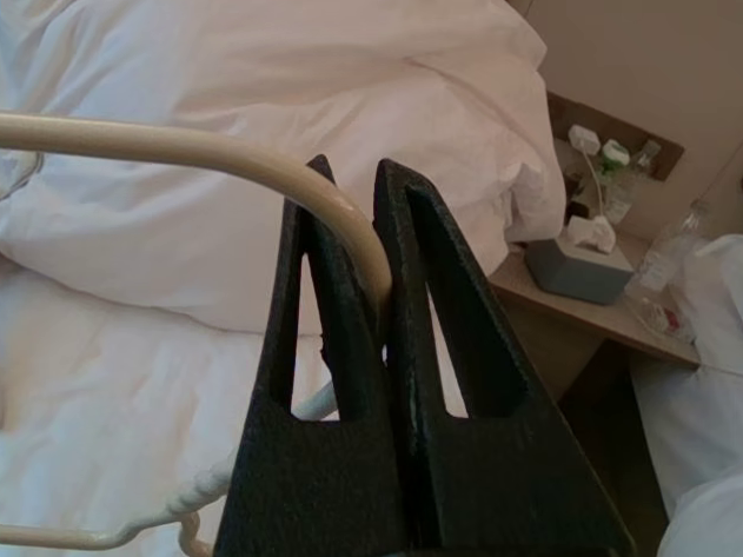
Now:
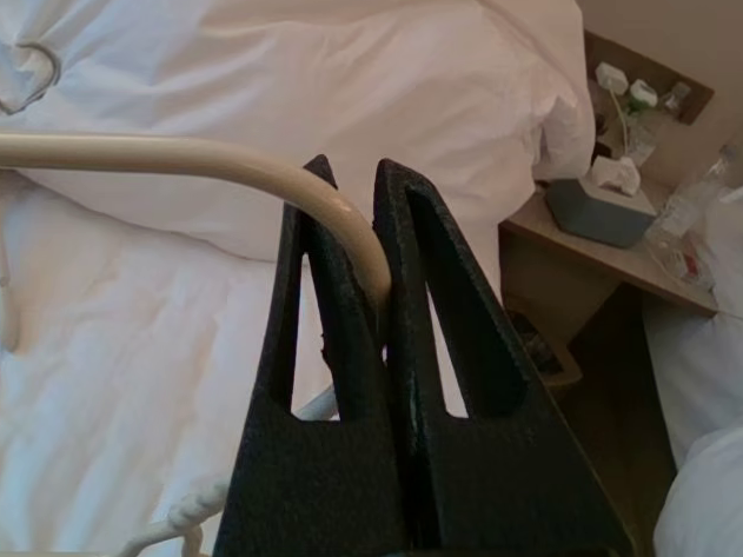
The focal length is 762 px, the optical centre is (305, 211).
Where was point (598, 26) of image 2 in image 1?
[566, 91]
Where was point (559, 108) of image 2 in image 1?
[525, 174]
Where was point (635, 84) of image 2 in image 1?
[607, 144]
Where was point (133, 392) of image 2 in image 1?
[115, 467]
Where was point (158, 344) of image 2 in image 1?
[140, 418]
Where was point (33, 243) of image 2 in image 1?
[18, 324]
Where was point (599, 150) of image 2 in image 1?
[574, 210]
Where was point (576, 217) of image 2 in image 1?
[555, 276]
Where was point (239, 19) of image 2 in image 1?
[211, 104]
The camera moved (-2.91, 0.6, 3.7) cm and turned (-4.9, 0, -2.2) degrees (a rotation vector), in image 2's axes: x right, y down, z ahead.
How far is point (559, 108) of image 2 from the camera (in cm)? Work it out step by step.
In image 1: (525, 174)
Lens distortion: small
With the camera's turn undone = (525, 174) rotated by (4.9, 0, 2.2) degrees = (529, 117)
Shift in x = 529 − 559 = -30 px
Pixels from centre = 529 − 305 = 224 px
Depth = (focal length × move right − pixels from centre × move ahead) / shift = (762 × (-2.91) − 224 × 3.7) / (-30) = (-2217.42 − 828.8) / (-30) = -3046.22 / (-30) = 101.5 cm
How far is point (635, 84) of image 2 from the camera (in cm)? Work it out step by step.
In image 1: (607, 144)
Lens distortion: small
With the camera's turn undone = (607, 144) rotated by (4.9, 0, 2.2) degrees = (614, 90)
Shift in x = 614 − 635 = -21 px
Pixels from centre = 614 − 305 = 309 px
Depth = (focal length × move right − pixels from centre × move ahead) / shift = (762 × (-2.91) − 309 × 3.7) / (-21) = (-2217.42 − 1143.3) / (-21) = -3360.72 / (-21) = 160.0 cm
